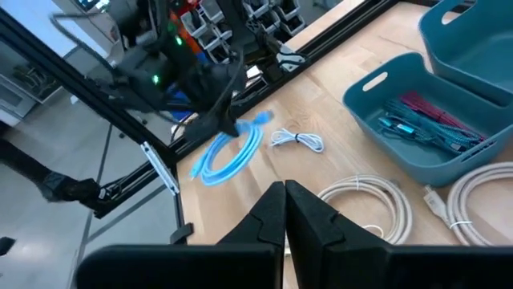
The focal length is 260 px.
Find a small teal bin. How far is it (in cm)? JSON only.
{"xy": [435, 167], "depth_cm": 30.3}
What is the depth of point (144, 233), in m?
1.97
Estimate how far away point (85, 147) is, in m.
3.80
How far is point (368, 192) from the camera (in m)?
0.39
